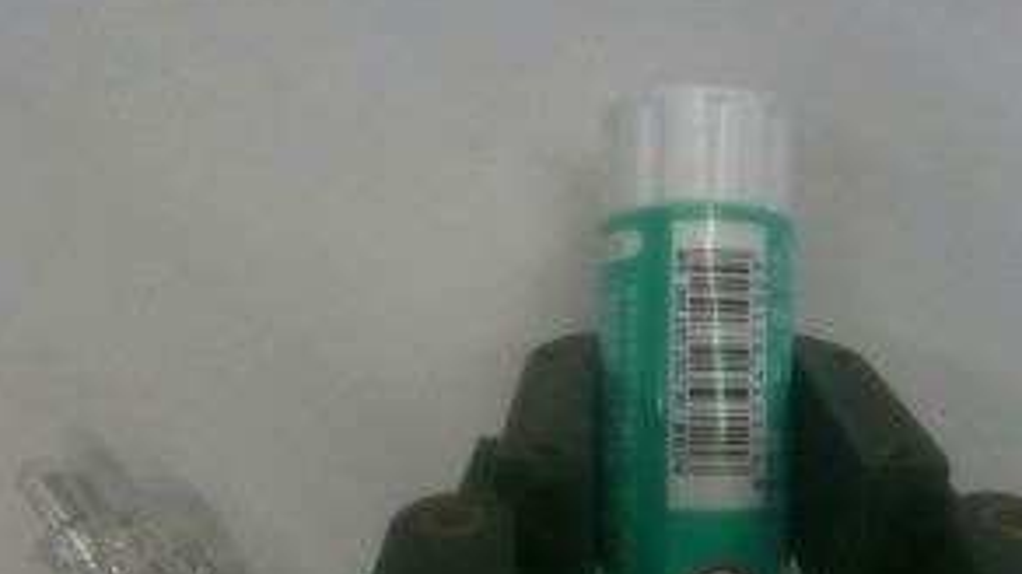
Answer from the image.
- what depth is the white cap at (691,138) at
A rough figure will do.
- 8 cm
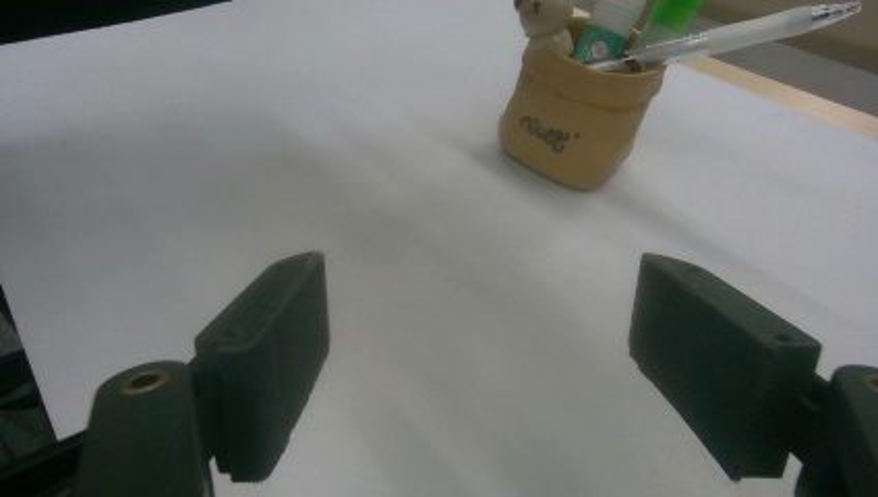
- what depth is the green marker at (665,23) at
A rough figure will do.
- 23 cm
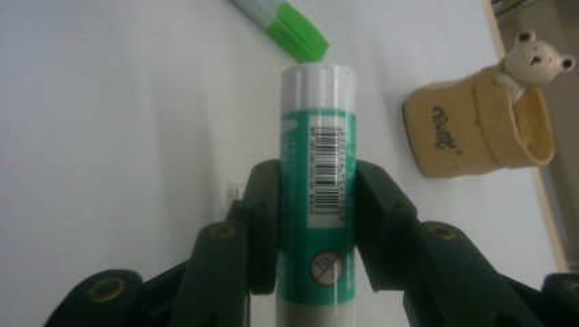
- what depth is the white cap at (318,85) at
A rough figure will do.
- 8 cm
